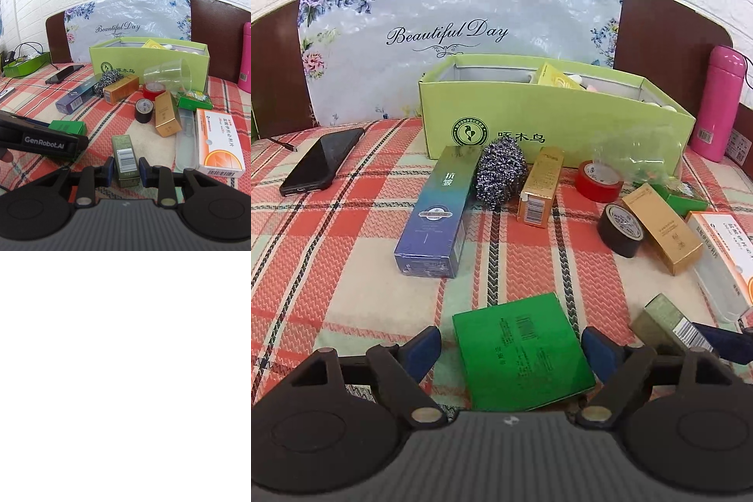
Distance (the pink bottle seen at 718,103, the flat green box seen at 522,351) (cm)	45
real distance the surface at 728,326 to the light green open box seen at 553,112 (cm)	24
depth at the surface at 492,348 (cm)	13
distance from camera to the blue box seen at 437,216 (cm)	20
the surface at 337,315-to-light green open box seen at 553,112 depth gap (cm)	8
